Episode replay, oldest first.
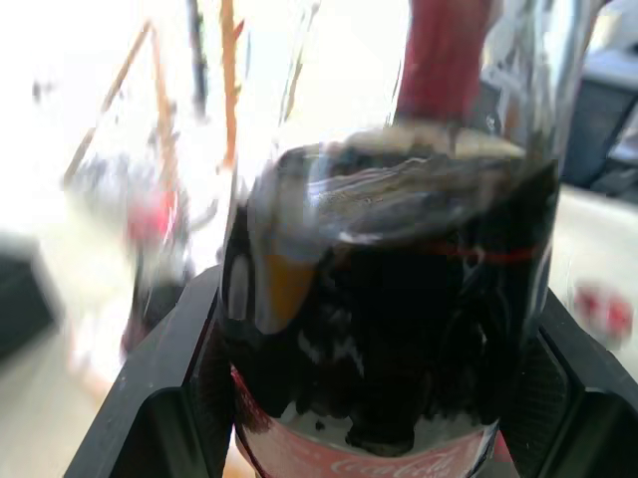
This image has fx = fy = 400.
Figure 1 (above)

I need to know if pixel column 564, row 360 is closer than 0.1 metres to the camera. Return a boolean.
true
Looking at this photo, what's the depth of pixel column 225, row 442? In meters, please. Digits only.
0.070
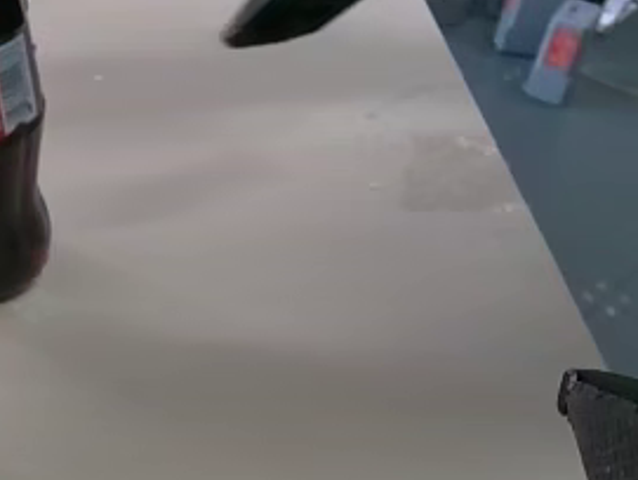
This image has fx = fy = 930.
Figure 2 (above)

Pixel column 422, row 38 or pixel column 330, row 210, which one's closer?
pixel column 330, row 210
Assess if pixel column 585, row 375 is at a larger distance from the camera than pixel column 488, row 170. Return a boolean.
false
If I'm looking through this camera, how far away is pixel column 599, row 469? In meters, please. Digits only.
0.099
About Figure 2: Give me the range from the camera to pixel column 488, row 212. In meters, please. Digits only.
0.438
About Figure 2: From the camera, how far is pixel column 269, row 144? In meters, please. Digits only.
0.450
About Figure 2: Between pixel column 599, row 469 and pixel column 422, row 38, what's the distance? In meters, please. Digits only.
0.480
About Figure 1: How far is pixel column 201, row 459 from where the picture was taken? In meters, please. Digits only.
0.064
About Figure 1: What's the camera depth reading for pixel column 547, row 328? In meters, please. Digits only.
0.067
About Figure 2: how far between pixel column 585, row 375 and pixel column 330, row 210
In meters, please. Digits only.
0.316
